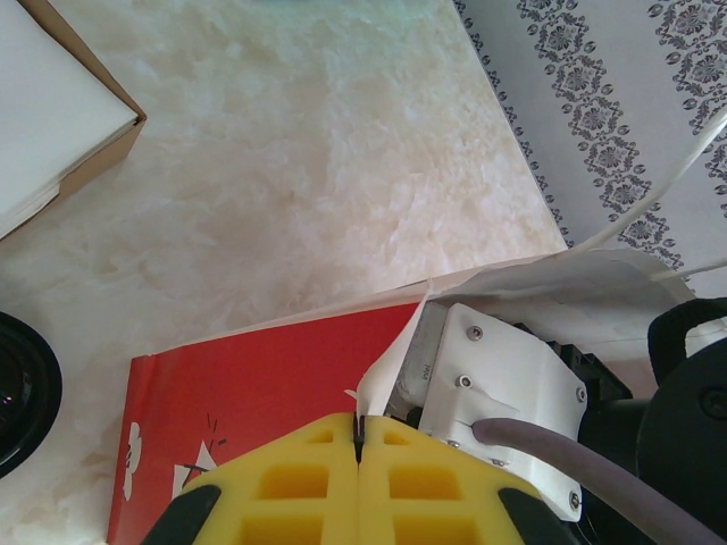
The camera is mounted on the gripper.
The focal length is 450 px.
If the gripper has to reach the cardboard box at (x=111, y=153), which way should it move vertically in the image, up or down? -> Up
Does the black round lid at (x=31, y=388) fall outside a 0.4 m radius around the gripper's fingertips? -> No
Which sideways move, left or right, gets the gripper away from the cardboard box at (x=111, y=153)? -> Right
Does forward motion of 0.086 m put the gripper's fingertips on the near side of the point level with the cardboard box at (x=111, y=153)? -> Yes
